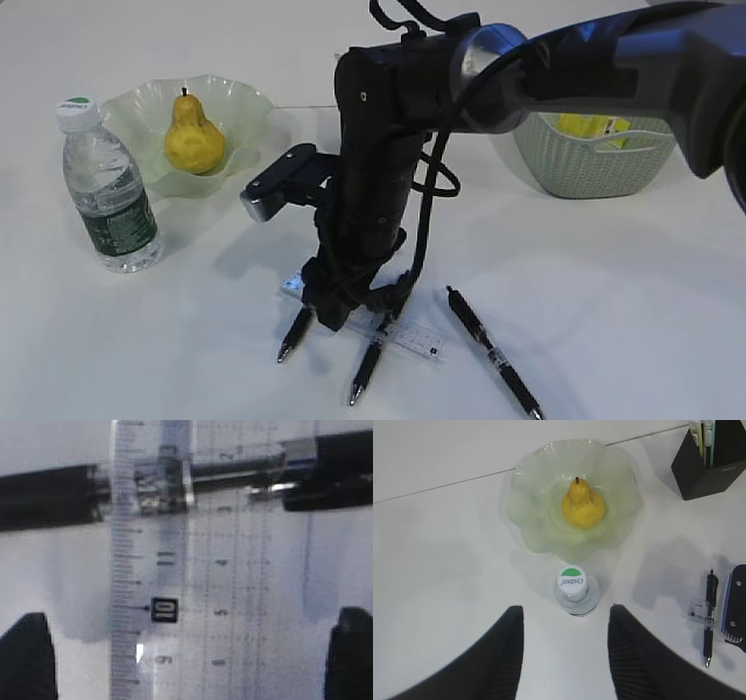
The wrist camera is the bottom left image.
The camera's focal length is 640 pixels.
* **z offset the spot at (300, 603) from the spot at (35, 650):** 1.1 inches
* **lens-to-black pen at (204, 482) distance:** 4.7 inches
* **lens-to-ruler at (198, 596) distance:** 5.3 inches
